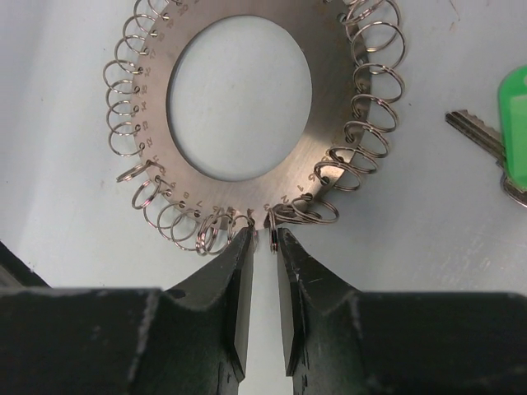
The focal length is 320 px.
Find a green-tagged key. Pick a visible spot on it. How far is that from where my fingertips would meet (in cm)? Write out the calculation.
Where the fingertips would meet: pixel (264, 236), depth: about 14.9 cm
Green-tagged key: pixel (513, 90), depth: about 11.6 cm
Forward = object depth - fingertip depth = 11.6 - 14.9 = -3.3 cm
Right of the fingertips: about 9.1 cm
Down from the fingertips: about -5.7 cm
Straight-line distance = sqrt(forward^2 + right^2 + down^2) = sqrt((-3.3)^2 + 9.1^2 + (-5.7)^2) = 11.2 cm
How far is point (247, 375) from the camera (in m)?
0.18
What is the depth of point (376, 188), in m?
0.15
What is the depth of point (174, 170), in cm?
18.8
